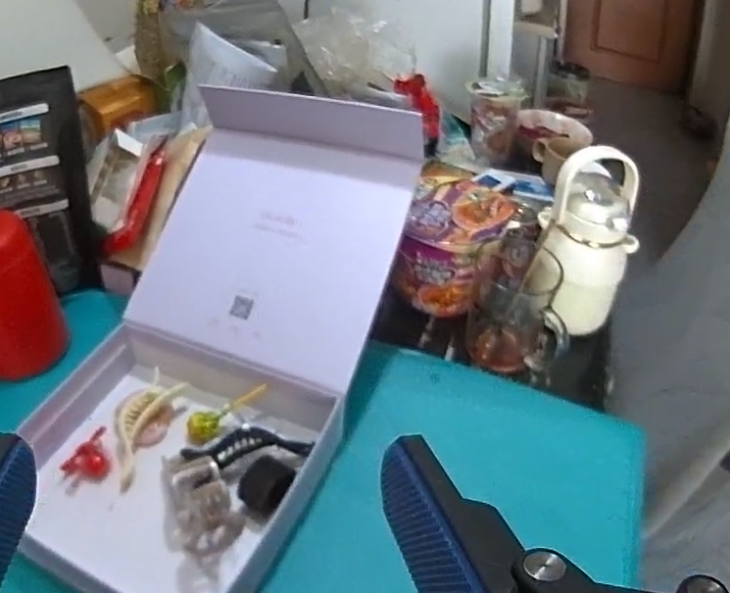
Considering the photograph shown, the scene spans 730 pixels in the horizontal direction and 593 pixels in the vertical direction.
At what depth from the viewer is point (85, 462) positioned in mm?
452

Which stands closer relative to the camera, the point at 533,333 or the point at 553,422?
the point at 553,422

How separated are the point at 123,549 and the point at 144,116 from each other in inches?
22.46

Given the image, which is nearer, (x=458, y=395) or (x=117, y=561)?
(x=117, y=561)

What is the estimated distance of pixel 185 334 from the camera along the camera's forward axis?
1.671 ft

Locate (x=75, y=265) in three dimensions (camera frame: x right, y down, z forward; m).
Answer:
(-0.310, -0.034, 0.598)

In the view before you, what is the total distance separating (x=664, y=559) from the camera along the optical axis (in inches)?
19.87

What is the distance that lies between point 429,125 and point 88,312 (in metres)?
0.55

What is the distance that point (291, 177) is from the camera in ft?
1.81

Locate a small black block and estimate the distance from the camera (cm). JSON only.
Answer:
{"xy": [263, 485], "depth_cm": 42.7}

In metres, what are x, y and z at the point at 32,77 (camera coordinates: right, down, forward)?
(-0.310, -0.215, 0.489)

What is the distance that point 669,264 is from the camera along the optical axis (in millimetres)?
900

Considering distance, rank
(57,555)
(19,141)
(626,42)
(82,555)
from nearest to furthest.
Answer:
(57,555), (82,555), (19,141), (626,42)

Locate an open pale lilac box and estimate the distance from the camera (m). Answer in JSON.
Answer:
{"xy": [130, 543], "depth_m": 0.411}

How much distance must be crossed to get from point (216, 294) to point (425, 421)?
0.710 ft

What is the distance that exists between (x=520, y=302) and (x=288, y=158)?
256 mm

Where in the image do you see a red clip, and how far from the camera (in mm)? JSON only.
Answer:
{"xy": [84, 463], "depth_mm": 451}

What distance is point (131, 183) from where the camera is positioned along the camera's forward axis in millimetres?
593

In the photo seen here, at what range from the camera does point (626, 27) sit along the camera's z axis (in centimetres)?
335.1

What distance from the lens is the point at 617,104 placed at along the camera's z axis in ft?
10.48
